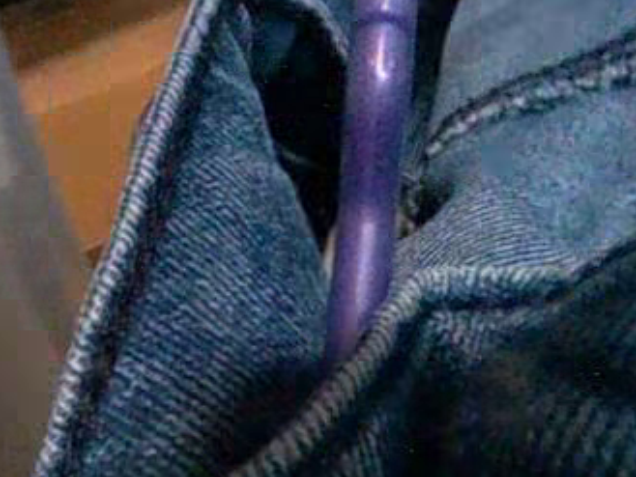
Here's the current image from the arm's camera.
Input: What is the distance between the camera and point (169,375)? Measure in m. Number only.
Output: 0.063
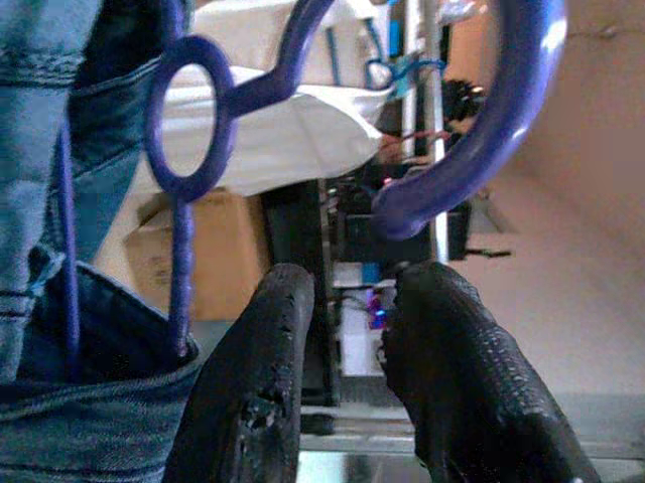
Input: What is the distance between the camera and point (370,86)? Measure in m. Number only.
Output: 0.595
